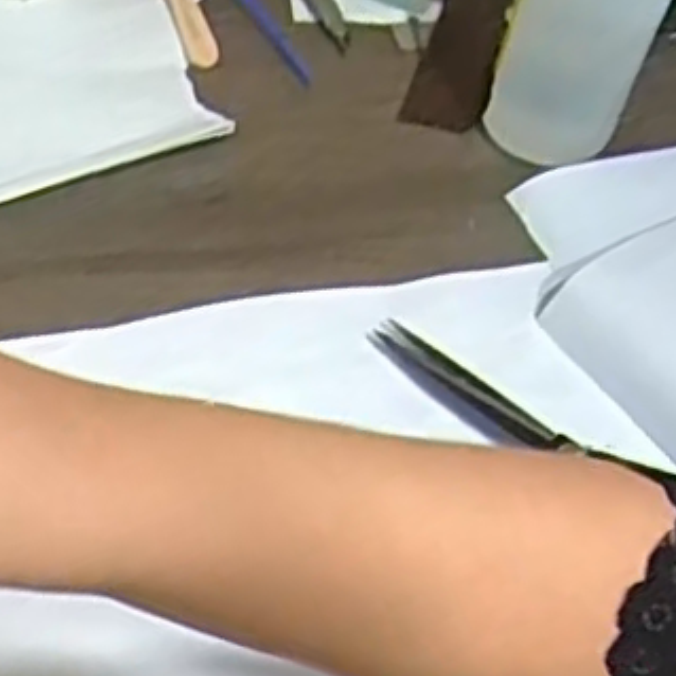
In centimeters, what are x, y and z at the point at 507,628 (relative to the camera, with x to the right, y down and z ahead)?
(3.5, 6.0, 25.4)

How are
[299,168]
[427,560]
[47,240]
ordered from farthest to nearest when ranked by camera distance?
[299,168], [47,240], [427,560]

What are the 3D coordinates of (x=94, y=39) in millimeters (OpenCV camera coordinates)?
(-151, -182, 768)

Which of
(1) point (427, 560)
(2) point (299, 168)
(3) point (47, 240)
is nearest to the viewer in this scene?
(1) point (427, 560)

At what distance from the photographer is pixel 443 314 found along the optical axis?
2.250 feet

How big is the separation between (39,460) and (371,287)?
0.496 meters

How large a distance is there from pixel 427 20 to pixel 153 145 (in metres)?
0.218

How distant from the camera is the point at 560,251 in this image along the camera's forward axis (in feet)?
2.329

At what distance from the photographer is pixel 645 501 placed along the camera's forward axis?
27.9 centimetres

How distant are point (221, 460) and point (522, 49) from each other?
0.553m

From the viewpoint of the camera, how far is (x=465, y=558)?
245 mm

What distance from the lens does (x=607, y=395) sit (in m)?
0.635

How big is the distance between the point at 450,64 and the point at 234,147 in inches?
5.86

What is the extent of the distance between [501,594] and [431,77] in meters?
0.575

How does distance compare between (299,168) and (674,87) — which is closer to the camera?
(299,168)

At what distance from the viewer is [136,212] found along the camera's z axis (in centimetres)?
67.3

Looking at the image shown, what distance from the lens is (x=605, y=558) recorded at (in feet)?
0.860

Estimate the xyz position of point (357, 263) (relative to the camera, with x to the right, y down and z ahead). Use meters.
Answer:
(0.009, -0.039, 0.683)

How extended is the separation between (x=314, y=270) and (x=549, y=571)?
42.9 cm

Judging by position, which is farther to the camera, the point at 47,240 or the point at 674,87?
the point at 674,87

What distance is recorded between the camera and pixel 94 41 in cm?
76.9

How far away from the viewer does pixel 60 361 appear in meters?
0.730

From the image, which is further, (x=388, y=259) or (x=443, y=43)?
(x=443, y=43)
